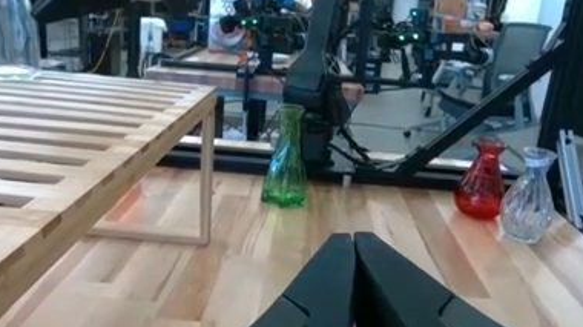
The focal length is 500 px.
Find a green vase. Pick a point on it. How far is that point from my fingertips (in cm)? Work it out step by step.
Where the fingertips would meet: at (357, 257), depth ≈ 11.0 cm
Green vase: at (286, 186), depth ≈ 66.3 cm
Forward = object depth - fingertip depth = 66.3 - 11.0 = 55.3 cm
Right of the fingertips ≈ -4.4 cm
Down from the fingertips ≈ 0.3 cm
Total distance = √(forward² + right² + down²) = √(55.3² + (-4.4)² + 0.3²) = 55.5 cm
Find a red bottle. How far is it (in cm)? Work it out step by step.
Position in the image: (480, 188)
Edge pixels: (479, 140), (479, 218)
Size in pixels = 218 - 140 = 78 px
Physical size ≈ 10.7 cm
Depth = focal length × physical size / size in pixels = 500 × 10.7 / 78 = 68.6 cm
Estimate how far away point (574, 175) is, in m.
0.708
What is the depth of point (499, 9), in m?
4.495
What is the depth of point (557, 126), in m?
0.728
